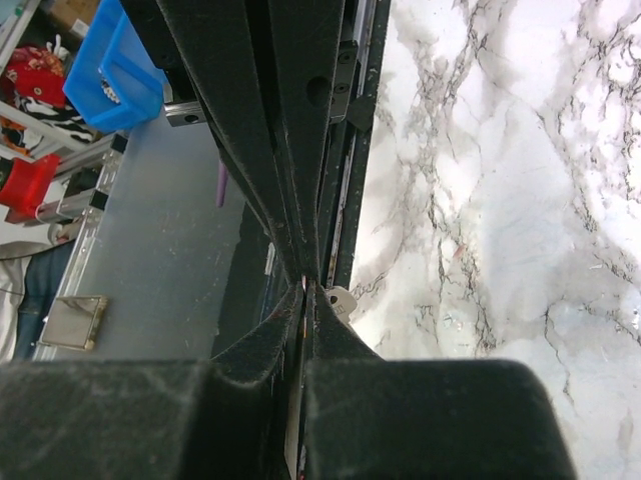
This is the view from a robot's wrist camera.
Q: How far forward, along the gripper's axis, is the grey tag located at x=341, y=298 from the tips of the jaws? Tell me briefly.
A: The grey tag located at x=341, y=298: 0.6 inches.
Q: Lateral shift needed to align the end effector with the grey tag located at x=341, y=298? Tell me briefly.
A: Around 0.6 inches to the right.
